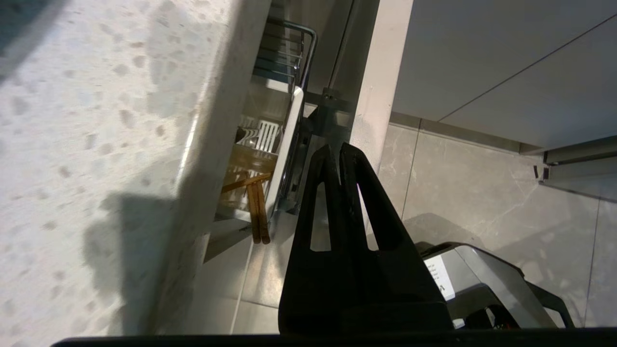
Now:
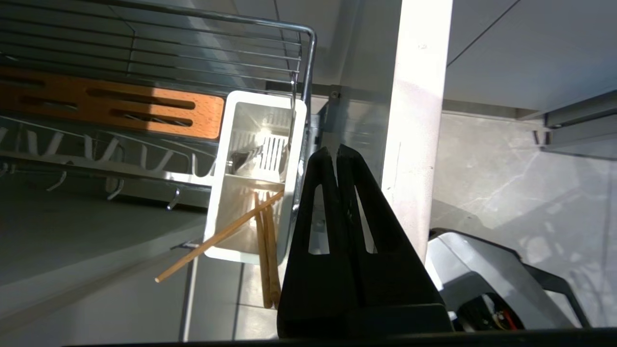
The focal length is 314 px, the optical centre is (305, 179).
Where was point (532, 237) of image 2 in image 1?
[527, 261]
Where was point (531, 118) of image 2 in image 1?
[533, 154]
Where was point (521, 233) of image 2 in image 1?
[517, 257]
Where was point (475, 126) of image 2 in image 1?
[483, 156]
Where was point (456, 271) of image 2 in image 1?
[468, 281]
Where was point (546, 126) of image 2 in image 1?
[545, 163]
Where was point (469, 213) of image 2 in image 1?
[473, 234]
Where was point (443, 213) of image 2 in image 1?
[449, 232]
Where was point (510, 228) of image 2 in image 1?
[508, 251]
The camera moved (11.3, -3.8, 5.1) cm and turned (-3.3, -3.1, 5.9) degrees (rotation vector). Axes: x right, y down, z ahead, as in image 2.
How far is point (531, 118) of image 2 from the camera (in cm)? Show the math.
Match in image 1: (533, 154)
Lens distortion: small
Corrected for the turn = (533, 154) rotated by (3.3, 3.1, -5.9) degrees = (557, 109)
Parallax in x = 557 − 531 = 26 px
Pixels from centre = 557 − 305 = 252 px
Depth = (focal length × move right − pixels from centre × move ahead) ÷ parallax = (314 × 11.3 − 252 × 5.1) ÷ 26 = (3548.2 − 1285.2) ÷ 26 = 2263 ÷ 26 = 87.0 cm
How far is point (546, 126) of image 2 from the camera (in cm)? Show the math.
Match in image 1: (545, 163)
Lens distortion: small
Corrected for the turn = (545, 163) rotated by (3.3, 3.1, -5.9) degrees = (571, 117)
Parallax in x = 571 − 546 = 25 px
Pixels from centre = 571 − 305 = 266 px
Depth = (focal length × move right − pixels from centre × move ahead) ÷ parallax = (314 × 11.3 − 266 × 5.1) ÷ 25 = (3548.2 − 1356.6) ÷ 25 = 2191.6 ÷ 25 = 87.7 cm
